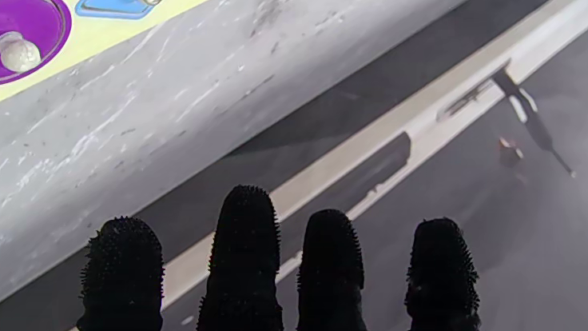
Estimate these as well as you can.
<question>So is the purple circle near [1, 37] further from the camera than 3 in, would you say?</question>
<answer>yes</answer>
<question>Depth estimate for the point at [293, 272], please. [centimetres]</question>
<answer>I'd estimate 57.6 cm.</answer>
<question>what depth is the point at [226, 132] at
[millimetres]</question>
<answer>505 mm from the camera.</answer>
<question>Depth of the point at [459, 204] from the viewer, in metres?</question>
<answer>Its depth is about 0.707 m.</answer>
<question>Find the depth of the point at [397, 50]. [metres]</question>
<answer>Its depth is about 0.761 m.</answer>
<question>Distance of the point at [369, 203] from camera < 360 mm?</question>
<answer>no</answer>
